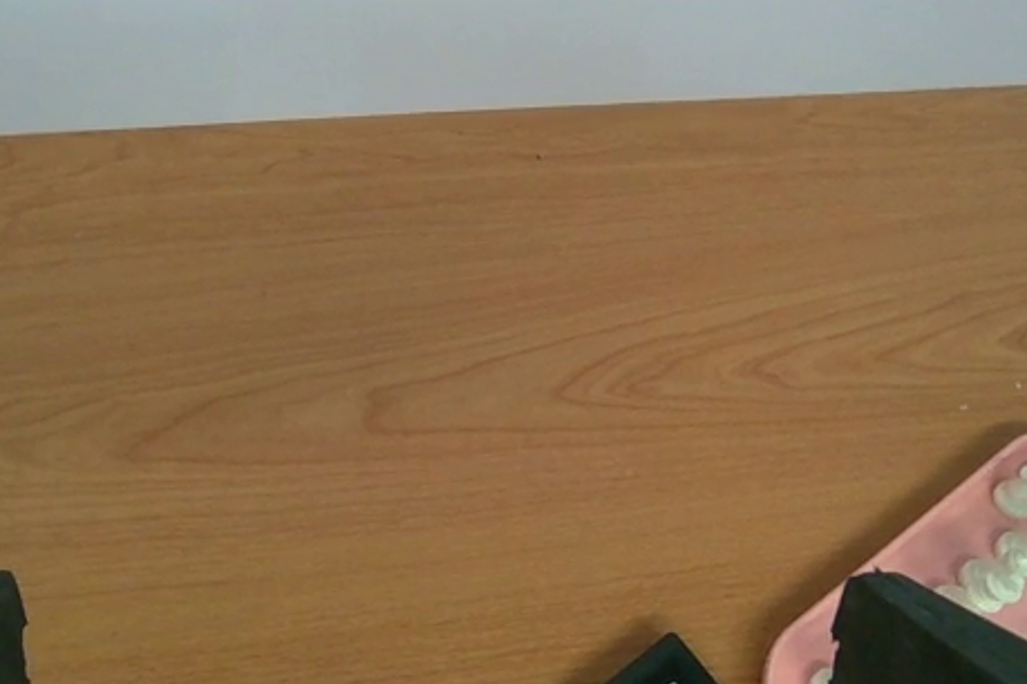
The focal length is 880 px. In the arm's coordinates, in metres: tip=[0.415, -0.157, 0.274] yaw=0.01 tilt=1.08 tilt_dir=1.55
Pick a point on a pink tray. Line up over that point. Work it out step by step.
Pink tray: at (960, 530)
Where the gripper would land: below the picture
Offset right in the picture ≈ 0.248 m
Offset up in the picture ≈ 0.124 m
Picture right, in the arm's axes = (cos(yaw), sin(yaw)) = (cos(0.01), sin(0.01)) = (1.000, 0.010)
Picture up, in the arm's axes = (-sin(yaw), cos(yaw)) = (-0.010, 1.000)
Move = offset right · picture right + offset up · picture up = 0.248 · (1.000, 0.010) + 0.124 · (-0.010, 1.000) = (0.247, 0.126) m
New position = tip + move = (0.415, -0.157) + (0.247, 0.126) = (0.662, -0.031) m
Length of the move = √(0.247² + 0.126²) = 0.277 m
Already lined up (within 0.02 m)? 0.277 ≥ 0.02, so no
